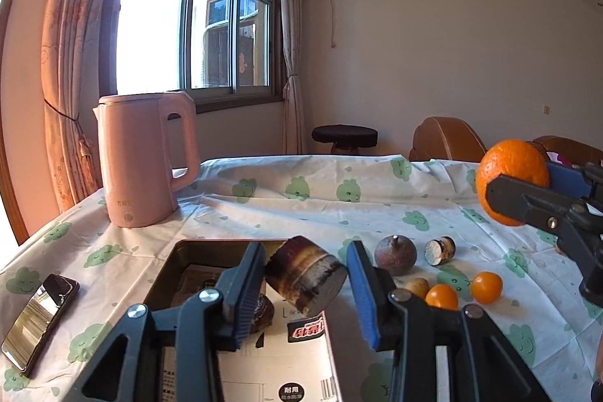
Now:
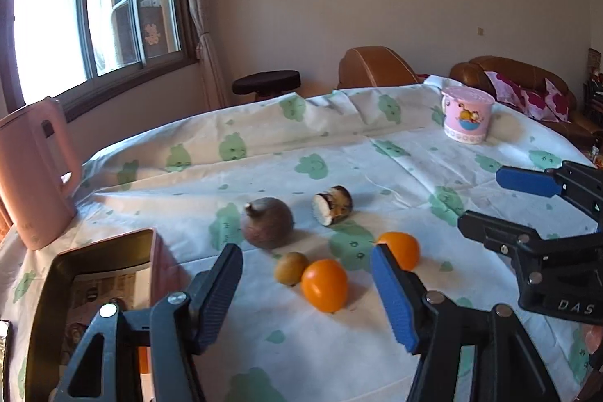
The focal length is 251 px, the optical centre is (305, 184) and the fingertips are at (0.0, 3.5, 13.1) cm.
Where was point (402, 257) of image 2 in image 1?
[489, 292]
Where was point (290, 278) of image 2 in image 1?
[419, 295]
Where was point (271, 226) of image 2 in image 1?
[405, 257]
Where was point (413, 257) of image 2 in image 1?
[496, 294]
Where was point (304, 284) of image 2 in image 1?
[429, 300]
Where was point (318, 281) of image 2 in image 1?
[440, 298]
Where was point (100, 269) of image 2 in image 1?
[219, 265]
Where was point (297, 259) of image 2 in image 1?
[423, 282]
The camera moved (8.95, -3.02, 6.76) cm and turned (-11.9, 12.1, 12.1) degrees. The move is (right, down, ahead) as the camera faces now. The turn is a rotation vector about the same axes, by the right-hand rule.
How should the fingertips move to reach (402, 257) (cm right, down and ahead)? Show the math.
In image 1: (489, 292)
Lens distortion: too large to triangulate
Depth ≈ 17.7 cm
Right of the camera ≈ 7.5 cm
Down from the camera ≈ 5.6 cm
Offset = (right, down, depth) − fingertips = (7.5, 5.6, 17.7) − (0.0, 3.5, 13.1) = (7.5, 2.1, 4.6) cm
Between the fingers? no
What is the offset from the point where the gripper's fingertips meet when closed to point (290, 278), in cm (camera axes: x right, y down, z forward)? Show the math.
In image 1: (419, 295)
Lens distortion: too large to triangulate
Depth ≈ 18.5 cm
Right of the camera ≈ -1.1 cm
Down from the camera ≈ 7.3 cm
Offset = (right, down, depth) − fingertips = (-1.1, 7.3, 18.5) − (0.0, 3.5, 13.1) = (-1.1, 3.8, 5.4) cm
Between the fingers? no
